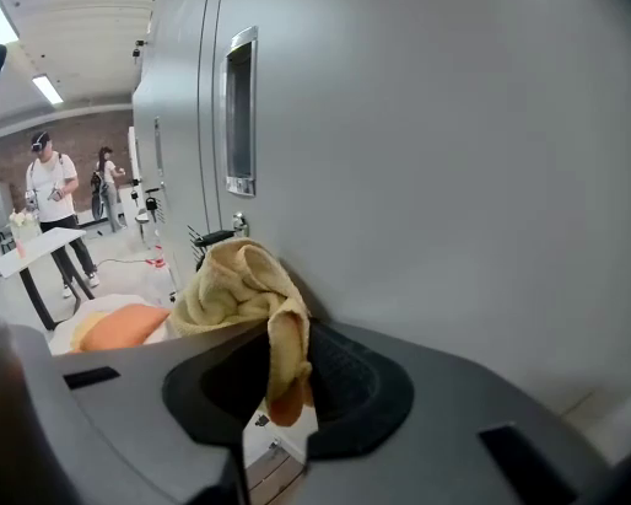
Prompt: What's the straight distance from the recessed metal handle at (241, 112) over to the surface at (285, 194)? Answer in cm. Return JSON.
Response: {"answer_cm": 6.3}

Prompt: What is the depth value of the surface at (328, 353)? Answer in cm. Return JSON.
Response: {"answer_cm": 9.0}

Prompt: depth of the crumpled yellow terry cloth
Answer in cm. Return JSON.
Response: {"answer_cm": 10.5}

